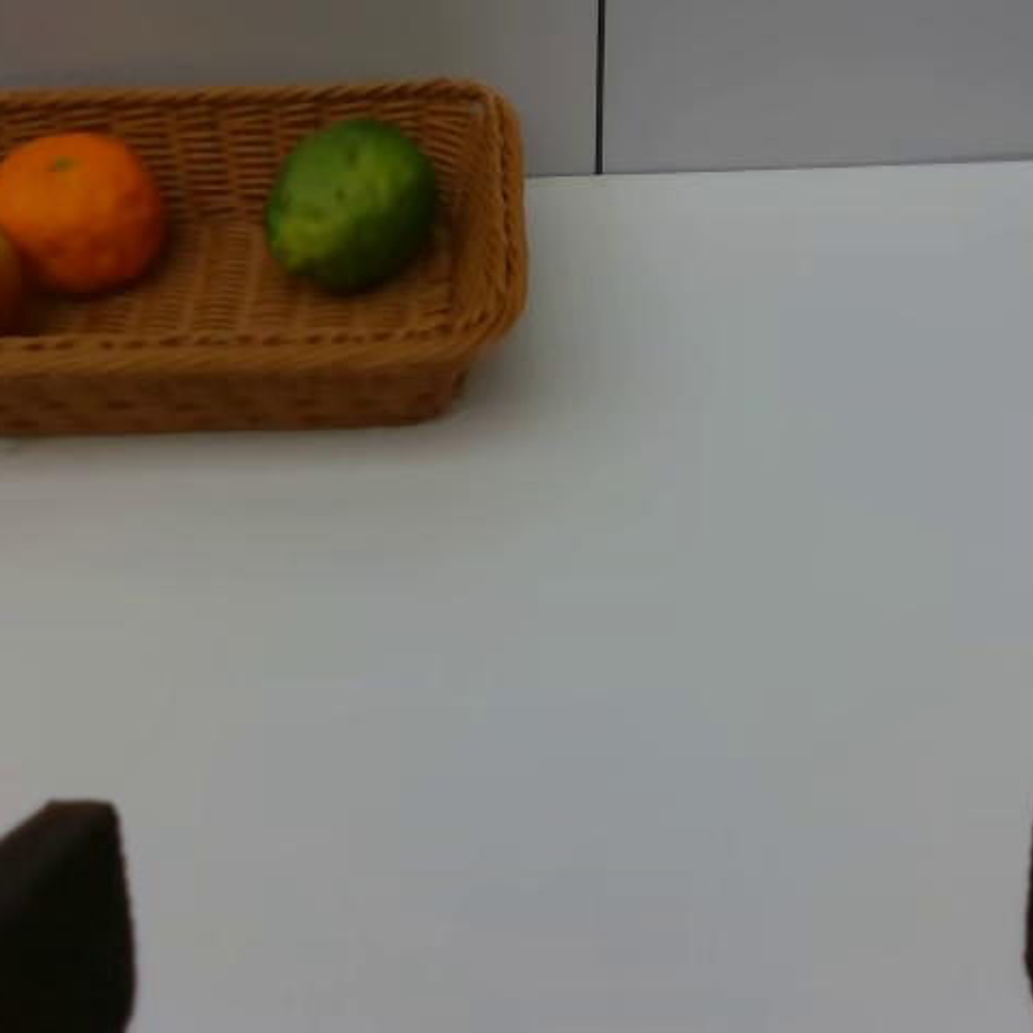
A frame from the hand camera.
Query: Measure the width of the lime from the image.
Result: Around 69 millimetres.
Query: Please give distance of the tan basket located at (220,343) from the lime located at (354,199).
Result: Around 106 millimetres.
